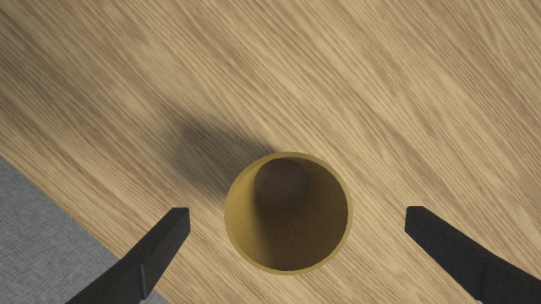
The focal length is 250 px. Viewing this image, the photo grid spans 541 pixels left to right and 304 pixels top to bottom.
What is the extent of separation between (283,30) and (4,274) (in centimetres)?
64.7

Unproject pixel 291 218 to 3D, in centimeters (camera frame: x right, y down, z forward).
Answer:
(1.8, 5.6, 21.1)

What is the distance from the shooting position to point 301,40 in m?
0.209

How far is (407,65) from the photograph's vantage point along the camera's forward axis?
21.4 centimetres

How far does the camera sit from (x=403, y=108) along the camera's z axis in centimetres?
21.8

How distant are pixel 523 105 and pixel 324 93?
0.178 m

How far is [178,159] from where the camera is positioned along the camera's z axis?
0.721ft

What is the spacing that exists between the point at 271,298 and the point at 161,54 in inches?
9.56

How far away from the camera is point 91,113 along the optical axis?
0.699 feet

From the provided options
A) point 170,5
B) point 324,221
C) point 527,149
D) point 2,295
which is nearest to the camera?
point 324,221

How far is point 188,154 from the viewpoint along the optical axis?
219 millimetres

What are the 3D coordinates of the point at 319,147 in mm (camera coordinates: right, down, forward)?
(43, -4, 221)

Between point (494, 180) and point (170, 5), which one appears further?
point (494, 180)

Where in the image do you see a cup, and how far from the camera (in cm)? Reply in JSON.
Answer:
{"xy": [288, 213], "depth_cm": 21.9}

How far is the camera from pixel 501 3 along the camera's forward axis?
0.686 feet

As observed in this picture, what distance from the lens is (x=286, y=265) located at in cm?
15.9

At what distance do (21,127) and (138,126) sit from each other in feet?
0.325

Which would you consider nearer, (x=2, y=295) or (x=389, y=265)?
(x=389, y=265)
